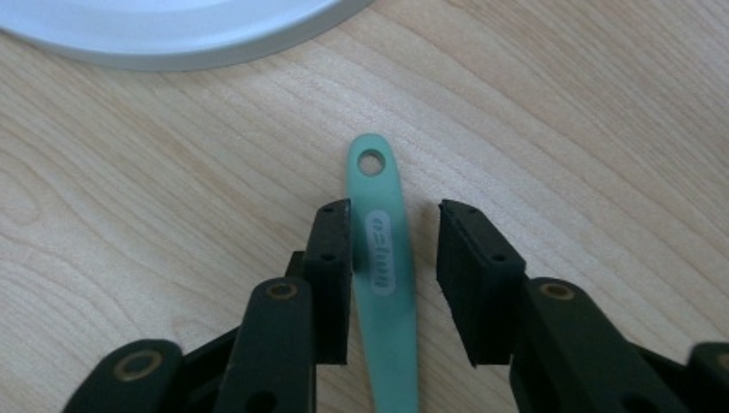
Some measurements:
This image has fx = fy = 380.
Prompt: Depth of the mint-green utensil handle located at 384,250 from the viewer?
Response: 10.1 cm

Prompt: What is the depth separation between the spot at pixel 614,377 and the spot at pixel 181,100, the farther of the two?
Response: 6.6 cm

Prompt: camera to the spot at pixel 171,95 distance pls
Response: 11.5 cm

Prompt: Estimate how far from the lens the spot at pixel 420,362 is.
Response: 11.8 cm

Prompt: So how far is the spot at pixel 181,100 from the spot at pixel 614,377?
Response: 12.4 cm

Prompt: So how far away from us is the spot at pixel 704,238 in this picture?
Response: 11.6 cm

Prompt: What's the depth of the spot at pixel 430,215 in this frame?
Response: 11.6 cm

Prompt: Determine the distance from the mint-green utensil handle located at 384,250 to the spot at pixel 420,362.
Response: 4.3 cm

